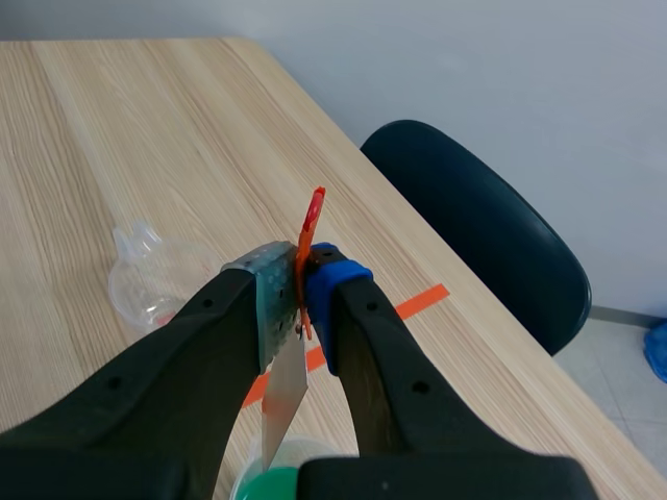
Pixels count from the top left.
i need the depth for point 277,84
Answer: 743 millimeters from the camera.
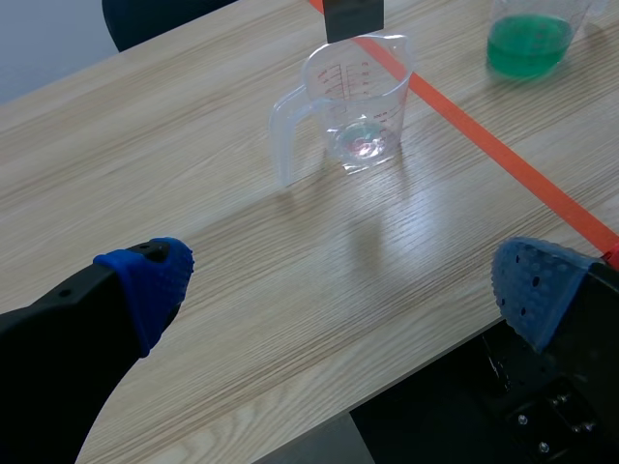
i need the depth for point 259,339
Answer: 292 millimeters from the camera.
